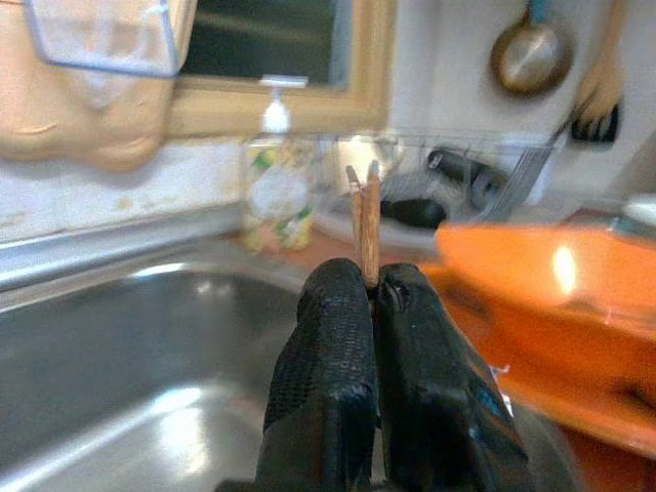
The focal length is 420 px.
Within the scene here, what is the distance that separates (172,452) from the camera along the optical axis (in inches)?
14.73

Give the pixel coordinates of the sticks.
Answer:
(364, 219)

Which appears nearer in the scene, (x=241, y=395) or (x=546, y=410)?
(x=546, y=410)

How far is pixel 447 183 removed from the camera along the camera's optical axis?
682mm

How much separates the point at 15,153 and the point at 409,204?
0.38m

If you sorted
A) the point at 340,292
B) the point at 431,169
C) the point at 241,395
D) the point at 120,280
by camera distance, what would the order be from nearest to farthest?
the point at 340,292, the point at 120,280, the point at 241,395, the point at 431,169

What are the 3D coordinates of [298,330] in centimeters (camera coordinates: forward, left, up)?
(7.2, 0.6, -1.4)

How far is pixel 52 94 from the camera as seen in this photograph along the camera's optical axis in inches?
14.11

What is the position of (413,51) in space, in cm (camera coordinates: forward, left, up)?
(80.5, -16.1, 38.2)

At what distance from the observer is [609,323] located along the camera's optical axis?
17.2 cm

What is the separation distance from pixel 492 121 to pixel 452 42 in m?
0.18

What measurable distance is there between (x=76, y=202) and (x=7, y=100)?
10.3 cm

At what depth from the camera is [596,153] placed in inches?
29.11

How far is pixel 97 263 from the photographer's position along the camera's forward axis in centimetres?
39.3

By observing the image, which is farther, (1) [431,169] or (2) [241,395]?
(1) [431,169]

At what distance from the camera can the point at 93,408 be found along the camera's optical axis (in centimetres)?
36.2

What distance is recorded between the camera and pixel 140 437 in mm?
380

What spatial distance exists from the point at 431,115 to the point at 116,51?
68.4 cm
